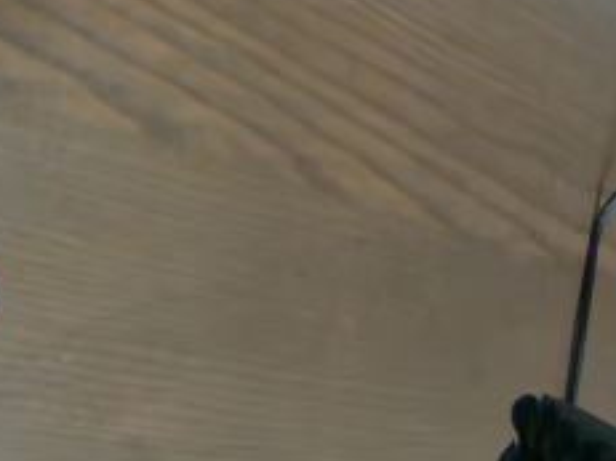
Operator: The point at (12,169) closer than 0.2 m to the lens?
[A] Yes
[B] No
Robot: B
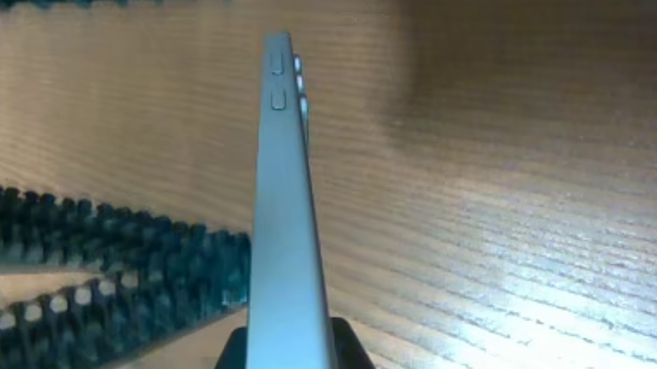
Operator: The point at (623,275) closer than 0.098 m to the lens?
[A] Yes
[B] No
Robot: B
